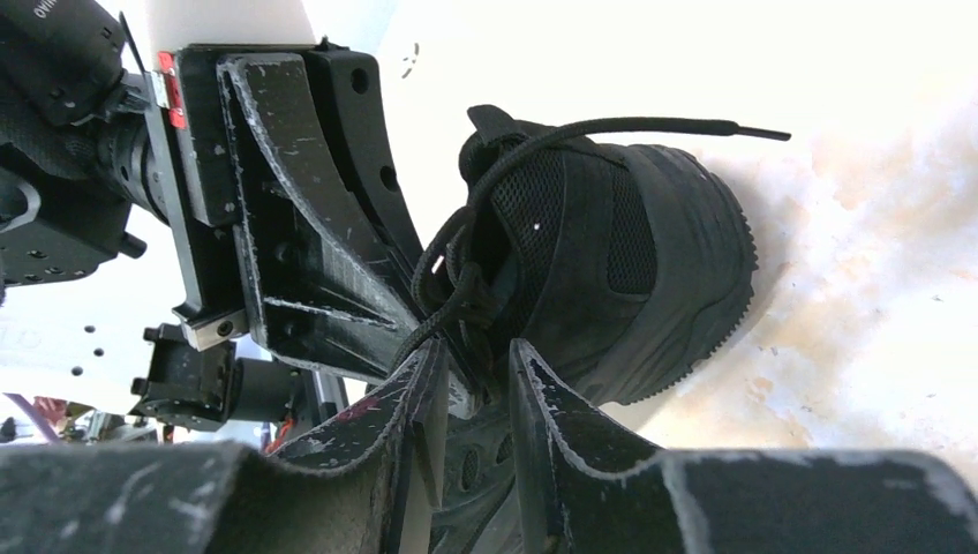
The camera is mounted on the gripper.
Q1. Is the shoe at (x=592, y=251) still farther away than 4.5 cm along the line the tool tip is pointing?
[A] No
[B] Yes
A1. [A] No

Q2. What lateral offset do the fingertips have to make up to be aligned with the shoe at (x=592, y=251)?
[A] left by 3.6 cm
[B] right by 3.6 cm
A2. [B] right by 3.6 cm

